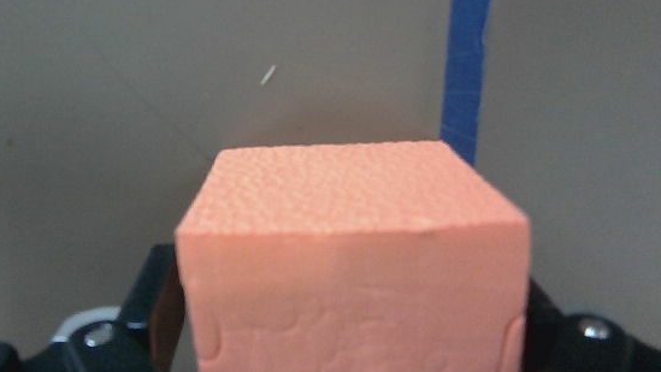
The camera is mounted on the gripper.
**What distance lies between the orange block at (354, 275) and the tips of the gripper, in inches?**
2.6 in

